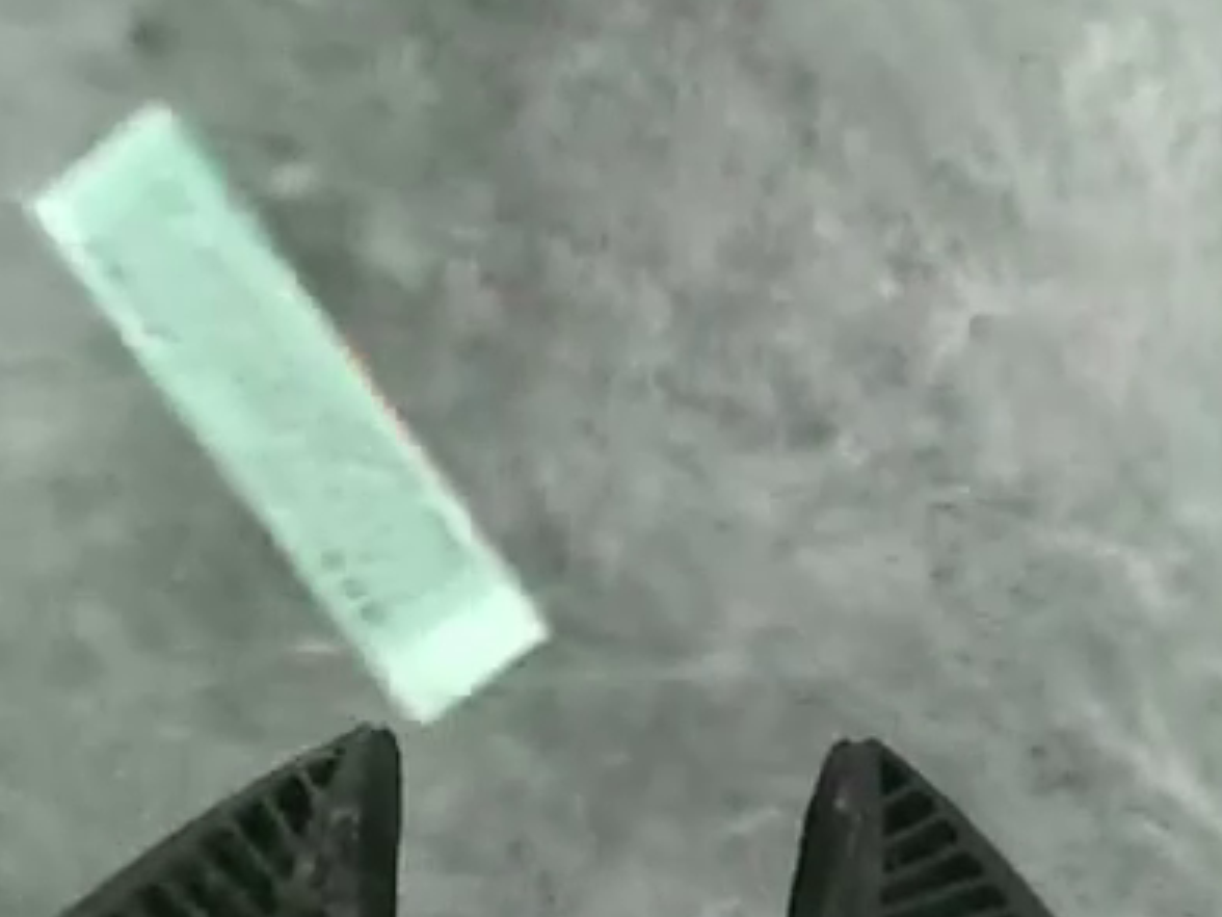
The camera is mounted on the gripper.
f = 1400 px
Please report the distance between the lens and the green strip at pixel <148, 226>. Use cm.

13.9 cm

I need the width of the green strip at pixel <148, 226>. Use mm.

17 mm

